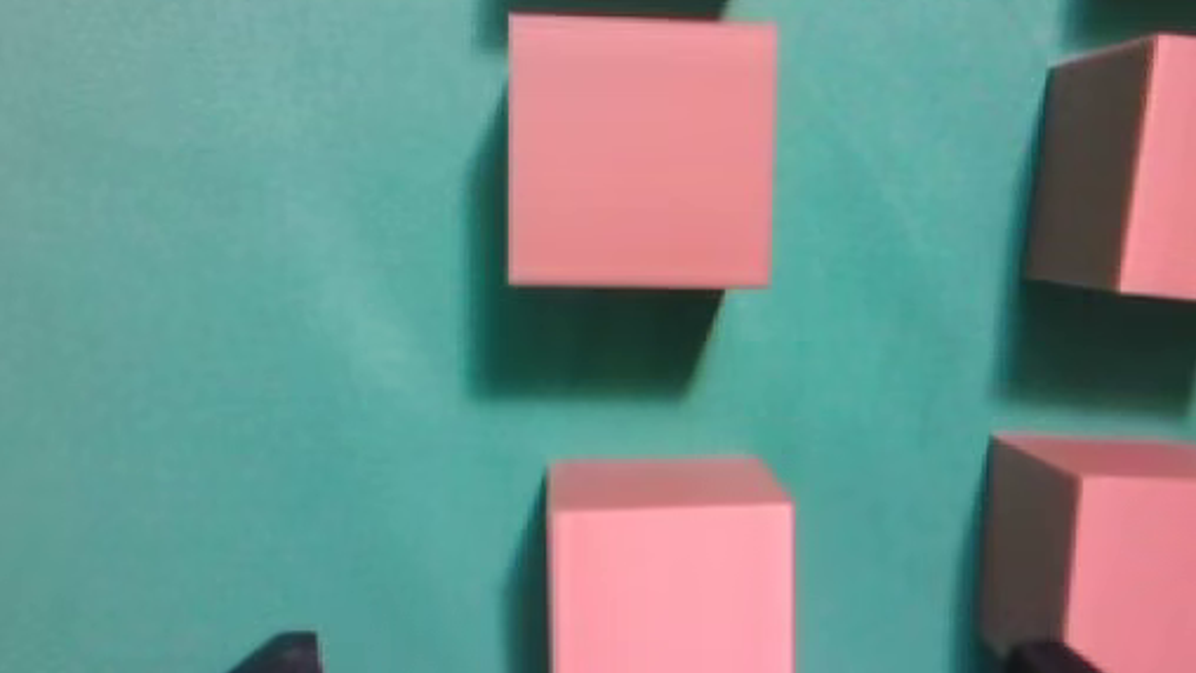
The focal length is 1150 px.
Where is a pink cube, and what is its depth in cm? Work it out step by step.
Position in the image: (672, 551)
Edges: (552, 609), (792, 604)
Size in the image = sqrt((792 - 552)^2 + (609 - 604)^2) = 240 px
Actual size: about 3.0 cm
Distance = focal length * actual size / size in the image = 1150 * 3.0 / 240 = 14.4 cm
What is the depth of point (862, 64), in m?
0.16
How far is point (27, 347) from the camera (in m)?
0.16
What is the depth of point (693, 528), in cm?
14.1
